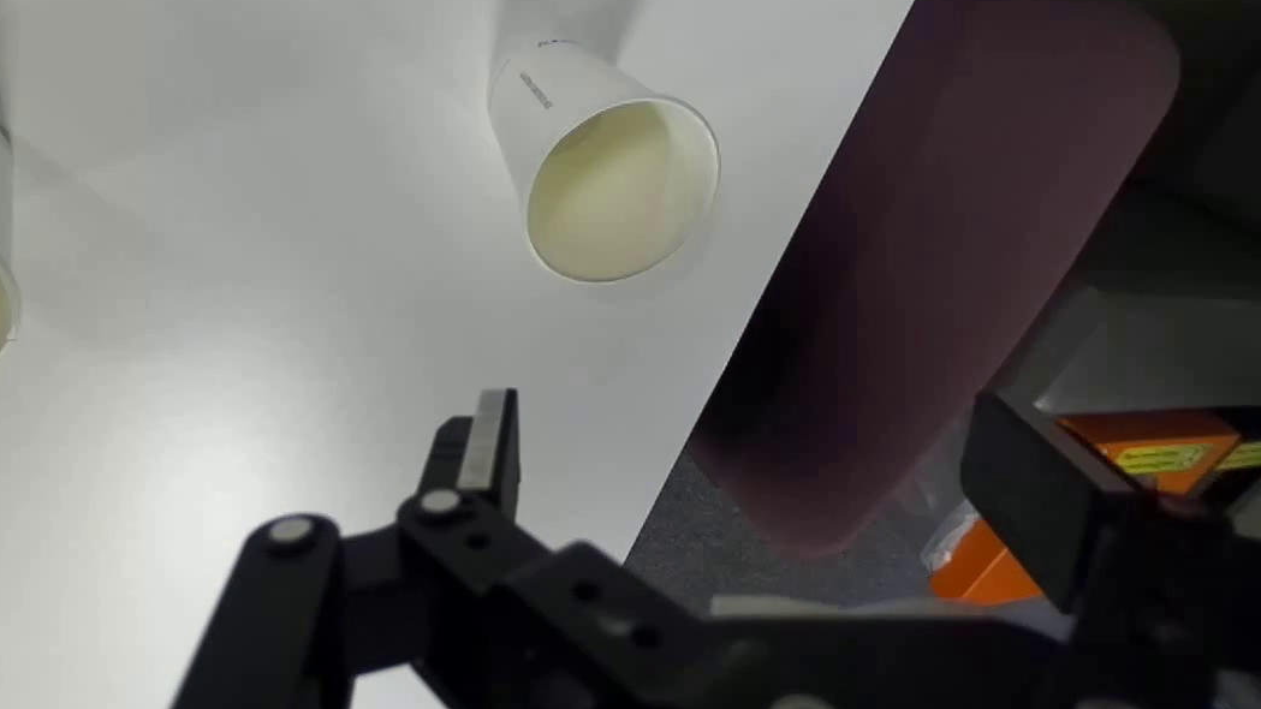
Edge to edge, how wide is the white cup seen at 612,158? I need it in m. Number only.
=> 0.071
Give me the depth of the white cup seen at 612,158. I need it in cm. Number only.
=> 36.0
